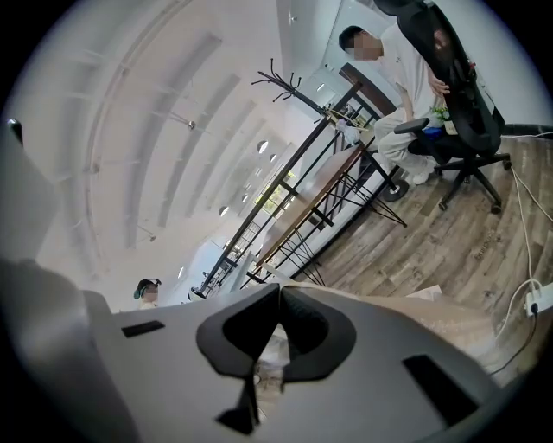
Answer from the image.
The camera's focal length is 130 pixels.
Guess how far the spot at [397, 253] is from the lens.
The spot at [397, 253] sits about 76.4 centimetres away.
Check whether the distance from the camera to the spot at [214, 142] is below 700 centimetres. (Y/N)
Y.
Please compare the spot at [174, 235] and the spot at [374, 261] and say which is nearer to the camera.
The spot at [374, 261].
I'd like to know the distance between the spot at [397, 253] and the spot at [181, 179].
Straight line: 521.7 centimetres.
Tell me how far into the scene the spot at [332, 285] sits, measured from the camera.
The depth is 117.0 centimetres.
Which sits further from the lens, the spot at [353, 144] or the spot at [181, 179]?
The spot at [181, 179], I'd say.
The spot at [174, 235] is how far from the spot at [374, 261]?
642.7 centimetres or so.
